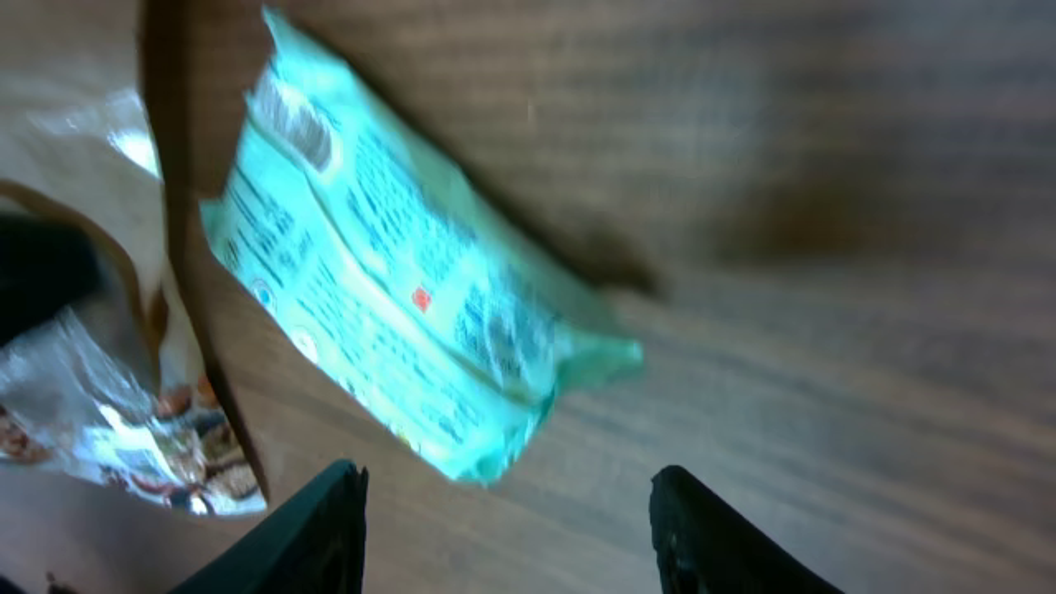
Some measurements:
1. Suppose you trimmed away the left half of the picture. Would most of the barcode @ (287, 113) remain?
No.
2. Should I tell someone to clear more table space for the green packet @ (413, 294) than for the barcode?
Yes.
